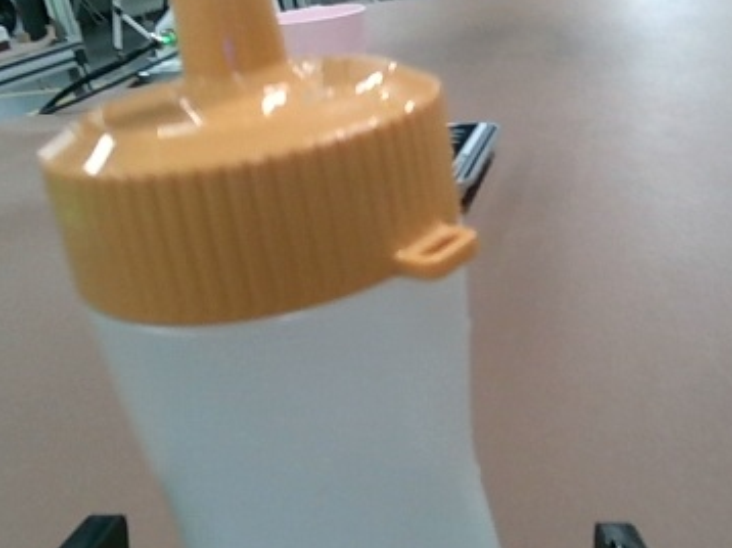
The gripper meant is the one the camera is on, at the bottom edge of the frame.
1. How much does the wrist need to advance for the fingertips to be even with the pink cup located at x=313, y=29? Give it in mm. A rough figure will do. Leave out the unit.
375
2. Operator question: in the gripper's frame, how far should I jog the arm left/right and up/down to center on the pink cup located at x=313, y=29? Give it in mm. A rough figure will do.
left 55, up 161
